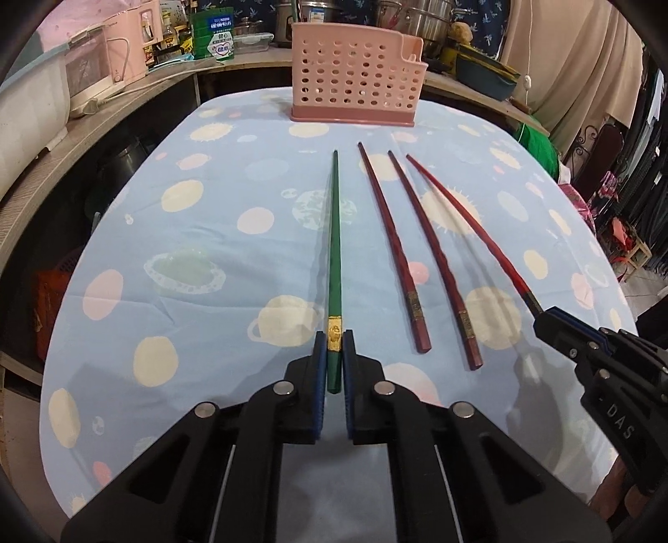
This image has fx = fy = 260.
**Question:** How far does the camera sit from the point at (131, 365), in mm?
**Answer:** 116 millimetres

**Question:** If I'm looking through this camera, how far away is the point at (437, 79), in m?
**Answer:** 0.550 metres

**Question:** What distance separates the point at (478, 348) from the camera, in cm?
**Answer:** 14.1 centimetres

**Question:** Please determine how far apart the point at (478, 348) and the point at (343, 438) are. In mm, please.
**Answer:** 99 millimetres

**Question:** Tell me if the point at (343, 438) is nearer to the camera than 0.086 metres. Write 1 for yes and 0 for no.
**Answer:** 0

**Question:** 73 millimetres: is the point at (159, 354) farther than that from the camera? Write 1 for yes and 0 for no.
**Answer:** 1

